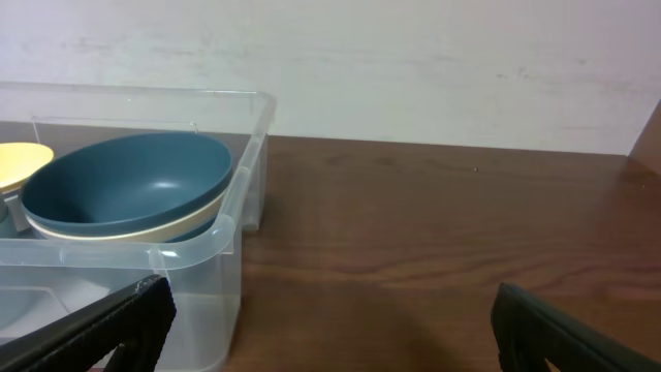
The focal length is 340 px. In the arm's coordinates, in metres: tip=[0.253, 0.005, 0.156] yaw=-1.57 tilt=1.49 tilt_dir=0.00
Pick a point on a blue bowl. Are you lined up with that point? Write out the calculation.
Blue bowl: pixel (129, 184)
Spot straight below the gripper: below the image
Gap right in the image ≈ -0.213 m
Gap up in the image ≈ 0.241 m
Image right, in the arm's axes = (cos(yaw), sin(yaw)) = (cos(-1.57), sin(-1.57)) = (0.001, -1.000)
Image up, in the arm's axes = (-sin(yaw), cos(yaw)) = (1.000, 0.001)
Move = gap right · image right + gap up · image up = -0.213 · (0.001, -1.000) + 0.241 · (1.000, 0.001) = (0.241, 0.213) m
Target = tip + move = (0.253, 0.005) + (0.241, 0.213) = (0.494, 0.218) m
Distance to move = √(0.241² + 0.213²) = 0.322 m
Lined up (within 0.02 m)? 0.322 ≥ 0.02, so no
